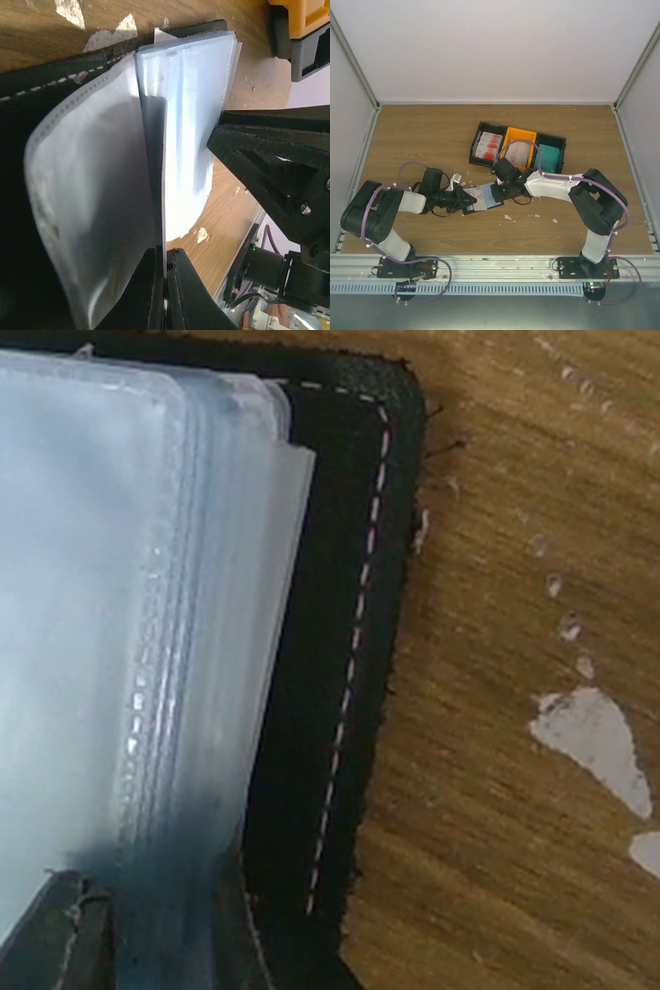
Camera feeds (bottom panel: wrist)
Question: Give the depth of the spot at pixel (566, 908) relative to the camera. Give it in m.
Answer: 0.102m

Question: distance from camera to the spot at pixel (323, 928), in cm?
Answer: 10.2cm

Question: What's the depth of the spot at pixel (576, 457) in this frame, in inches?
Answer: 3.8in

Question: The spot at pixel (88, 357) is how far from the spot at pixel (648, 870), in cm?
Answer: 7.3cm

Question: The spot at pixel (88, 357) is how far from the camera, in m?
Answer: 0.097m

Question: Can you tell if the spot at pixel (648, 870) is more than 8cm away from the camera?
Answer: yes

